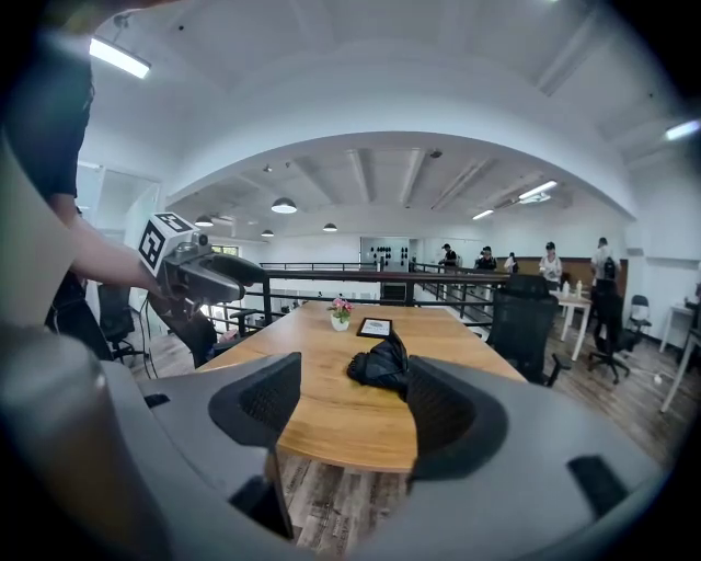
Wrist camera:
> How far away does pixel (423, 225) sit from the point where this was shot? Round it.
19 ft
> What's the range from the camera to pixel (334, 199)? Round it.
18 ft
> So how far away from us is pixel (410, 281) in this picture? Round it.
4 ft
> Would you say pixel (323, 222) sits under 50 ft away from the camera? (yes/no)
yes
